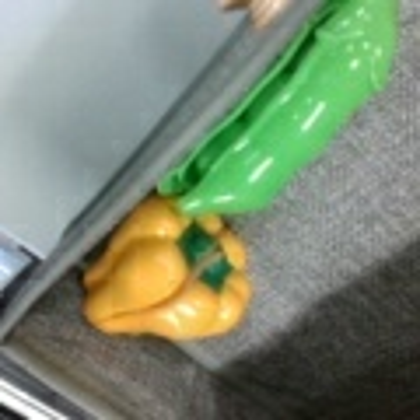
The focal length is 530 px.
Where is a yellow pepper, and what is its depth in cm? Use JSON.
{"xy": [166, 274], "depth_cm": 16.5}
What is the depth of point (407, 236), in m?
0.192
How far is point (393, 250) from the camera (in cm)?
19.6
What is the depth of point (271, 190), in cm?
16.4
